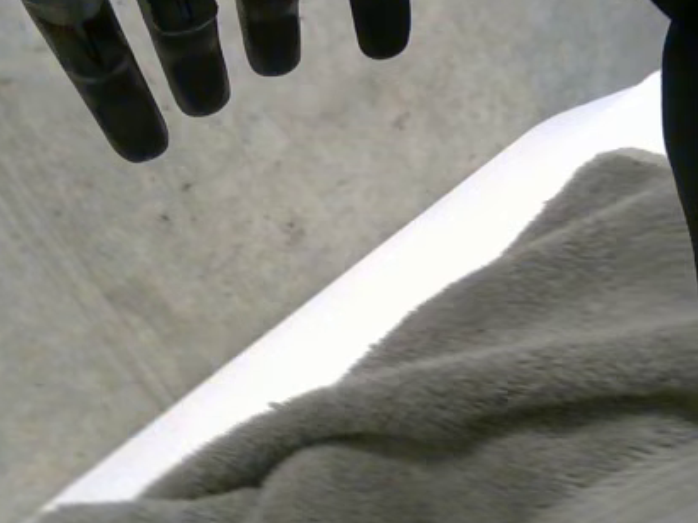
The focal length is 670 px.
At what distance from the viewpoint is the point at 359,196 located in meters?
0.784

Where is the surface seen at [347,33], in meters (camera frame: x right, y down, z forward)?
(0.000, -0.265, 0.798)

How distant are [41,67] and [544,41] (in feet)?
2.243

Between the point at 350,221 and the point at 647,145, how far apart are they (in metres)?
0.338

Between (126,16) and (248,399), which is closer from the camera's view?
(248,399)

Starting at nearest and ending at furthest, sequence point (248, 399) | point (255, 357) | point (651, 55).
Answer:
point (248, 399) < point (255, 357) < point (651, 55)

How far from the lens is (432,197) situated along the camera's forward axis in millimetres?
843

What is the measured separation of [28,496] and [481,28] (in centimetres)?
77.1

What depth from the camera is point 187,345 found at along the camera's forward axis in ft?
2.165

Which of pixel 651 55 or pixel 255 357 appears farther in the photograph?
pixel 651 55

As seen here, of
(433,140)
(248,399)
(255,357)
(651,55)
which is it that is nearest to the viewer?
(248,399)

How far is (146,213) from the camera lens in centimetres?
65.5

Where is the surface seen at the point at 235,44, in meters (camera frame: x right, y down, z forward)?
(-0.117, -0.224, 0.720)

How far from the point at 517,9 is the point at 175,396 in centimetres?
70.9

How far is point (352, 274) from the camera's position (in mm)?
733

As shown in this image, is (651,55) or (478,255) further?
(651,55)

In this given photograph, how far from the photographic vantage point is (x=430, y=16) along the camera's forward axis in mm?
871

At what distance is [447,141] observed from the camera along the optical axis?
0.864 m

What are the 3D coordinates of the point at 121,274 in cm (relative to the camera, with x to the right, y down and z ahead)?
(-21.0, 1.3, 63.6)

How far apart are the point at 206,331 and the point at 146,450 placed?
147mm

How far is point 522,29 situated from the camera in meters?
0.962

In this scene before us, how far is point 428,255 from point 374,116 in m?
0.249

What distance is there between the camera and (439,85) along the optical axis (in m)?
0.867
